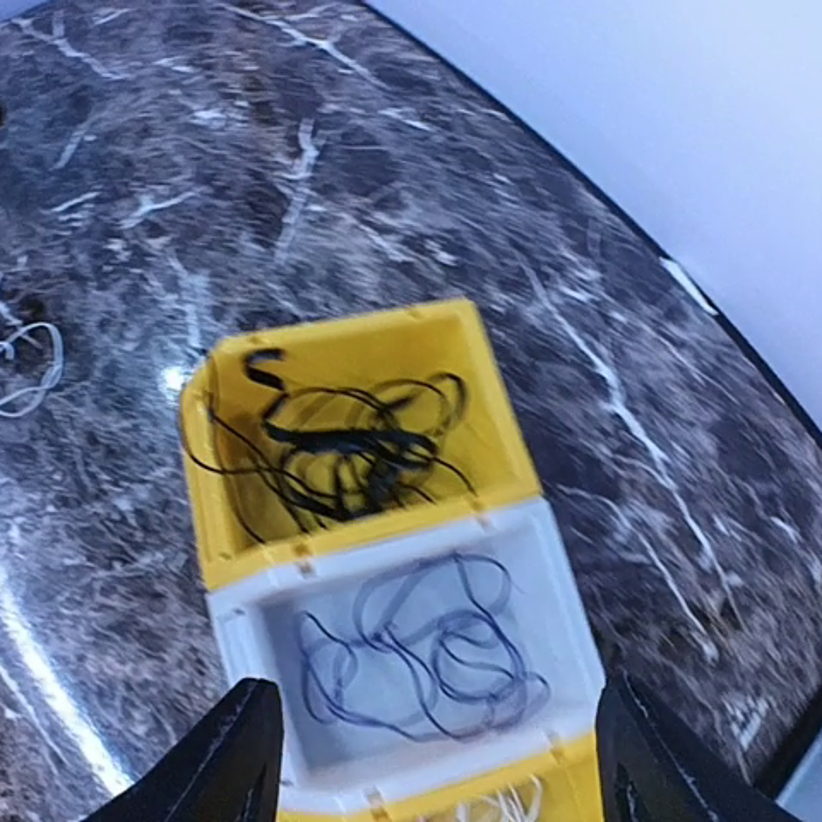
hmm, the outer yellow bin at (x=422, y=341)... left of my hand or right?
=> left
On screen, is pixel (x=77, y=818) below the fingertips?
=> yes
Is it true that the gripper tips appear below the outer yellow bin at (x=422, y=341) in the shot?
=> yes
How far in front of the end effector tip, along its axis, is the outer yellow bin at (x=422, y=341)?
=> 25.5cm
